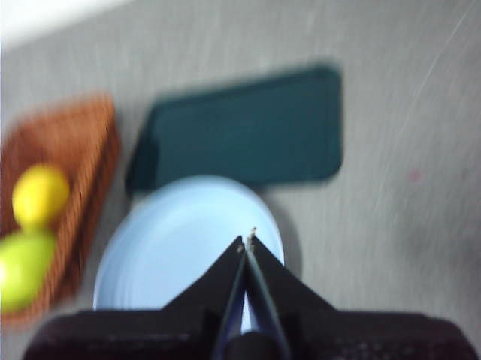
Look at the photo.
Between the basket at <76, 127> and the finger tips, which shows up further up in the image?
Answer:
In the image, the basket at <76, 127> appears further up.
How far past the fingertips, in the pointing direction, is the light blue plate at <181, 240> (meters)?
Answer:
About 0.208 meters along the axis.
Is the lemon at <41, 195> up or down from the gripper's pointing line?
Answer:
For pointing at the lemon at <41, 195>, the required vertical shift in the end effector's frame is down.
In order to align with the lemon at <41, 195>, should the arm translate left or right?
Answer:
The lemon at <41, 195>? left.
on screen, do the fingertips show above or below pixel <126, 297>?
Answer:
The fingertips appear above pixel <126, 297> in the image.
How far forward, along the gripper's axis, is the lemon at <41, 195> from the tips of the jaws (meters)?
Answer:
It's 0.249 meters.
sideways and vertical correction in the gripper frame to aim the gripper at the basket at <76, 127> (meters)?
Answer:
To center the basket at <76, 127> on the tool axis, the gripper moves 0.240 meters to the left and 0.034 meters down.
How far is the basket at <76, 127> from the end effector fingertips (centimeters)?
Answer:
That's about 44.3 centimeters.
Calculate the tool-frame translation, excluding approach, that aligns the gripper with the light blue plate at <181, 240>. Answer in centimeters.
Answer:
It's 6.9 centimeters to the left and 11.9 centimeters down.
